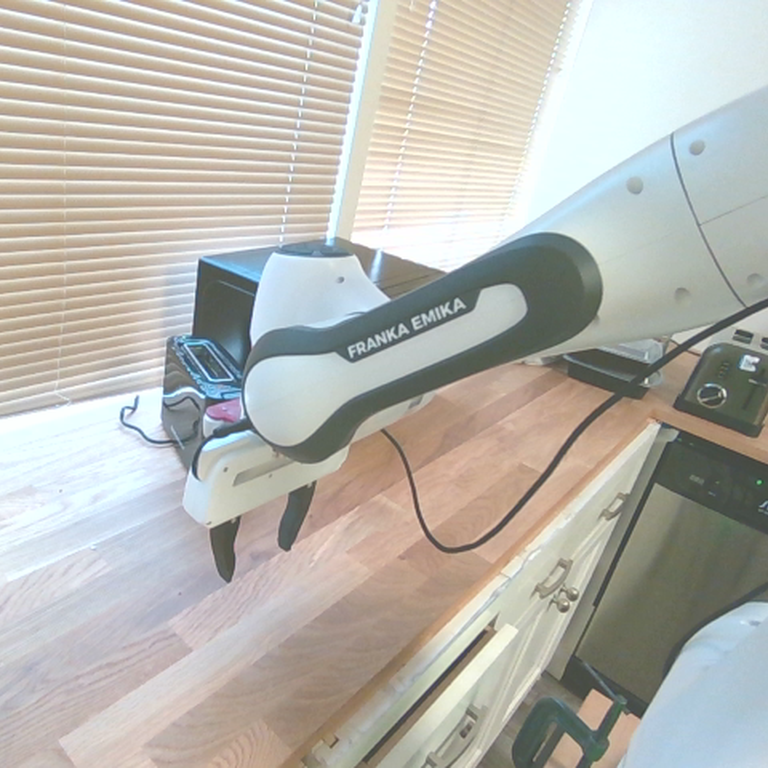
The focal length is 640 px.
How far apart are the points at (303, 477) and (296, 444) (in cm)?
22.2
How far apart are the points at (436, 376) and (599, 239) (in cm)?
11.5
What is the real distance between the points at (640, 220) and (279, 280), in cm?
27.8
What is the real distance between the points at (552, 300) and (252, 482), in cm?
34.4
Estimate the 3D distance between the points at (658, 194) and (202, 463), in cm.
39.4
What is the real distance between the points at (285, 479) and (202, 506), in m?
0.101
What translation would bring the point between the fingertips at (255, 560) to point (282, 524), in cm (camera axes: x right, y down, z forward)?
2.9, -3.6, 1.9
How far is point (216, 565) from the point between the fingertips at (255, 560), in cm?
5.0
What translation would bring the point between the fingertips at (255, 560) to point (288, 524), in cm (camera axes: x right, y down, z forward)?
3.6, -3.8, 1.1
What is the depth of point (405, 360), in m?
0.393
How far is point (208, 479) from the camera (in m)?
0.562
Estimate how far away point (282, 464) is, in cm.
62.6
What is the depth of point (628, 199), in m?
0.342
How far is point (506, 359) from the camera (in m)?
0.366
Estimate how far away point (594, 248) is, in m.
0.343
